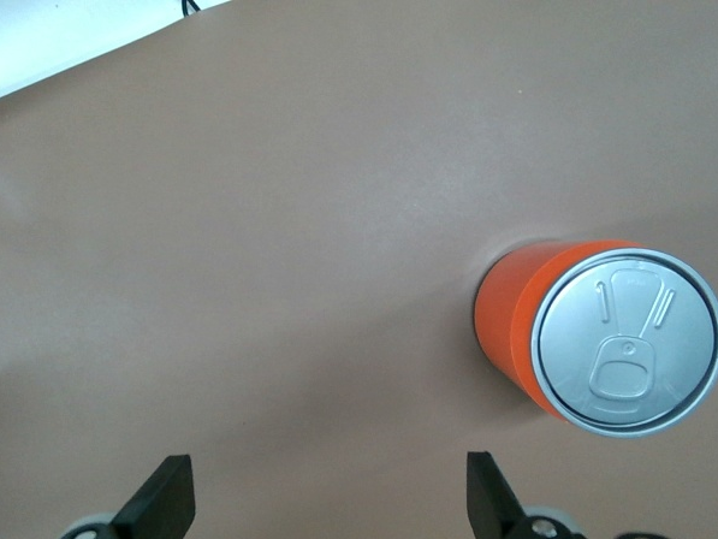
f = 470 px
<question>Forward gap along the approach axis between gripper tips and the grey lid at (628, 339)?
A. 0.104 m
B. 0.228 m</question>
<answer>B.</answer>
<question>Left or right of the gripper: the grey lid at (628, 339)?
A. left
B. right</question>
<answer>B.</answer>
